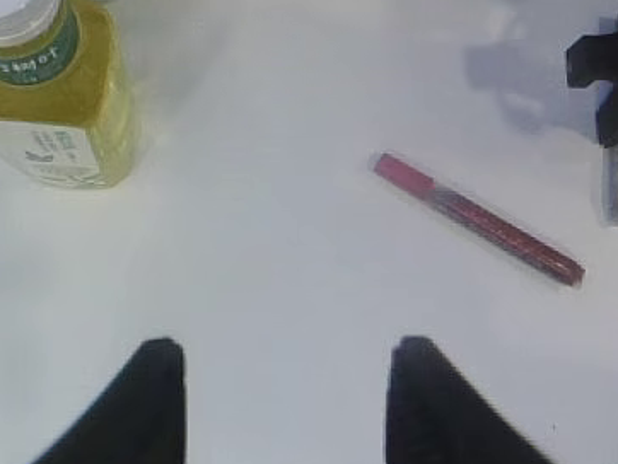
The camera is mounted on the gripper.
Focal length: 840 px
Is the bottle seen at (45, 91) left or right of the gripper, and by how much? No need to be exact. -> Left 9 cm.
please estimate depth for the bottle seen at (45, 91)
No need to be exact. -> Roughly 33 cm.
